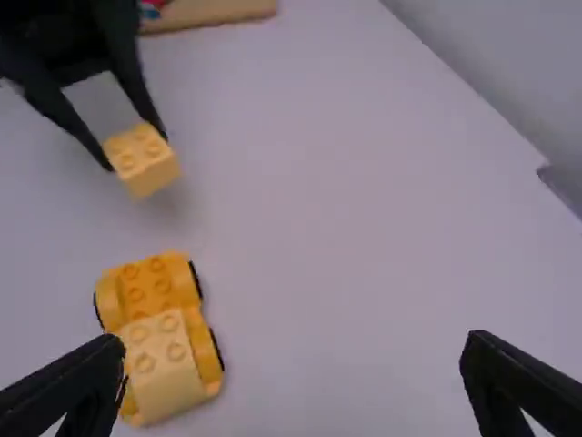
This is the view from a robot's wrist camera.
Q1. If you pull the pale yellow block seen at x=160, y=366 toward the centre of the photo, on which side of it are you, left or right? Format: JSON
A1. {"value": "right"}

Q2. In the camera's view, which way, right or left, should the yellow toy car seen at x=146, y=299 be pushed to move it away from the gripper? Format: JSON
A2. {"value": "left"}

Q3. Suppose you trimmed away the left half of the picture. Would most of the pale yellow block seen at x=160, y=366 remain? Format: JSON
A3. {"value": "no"}

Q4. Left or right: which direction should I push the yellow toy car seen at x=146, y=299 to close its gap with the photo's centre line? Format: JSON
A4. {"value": "right"}

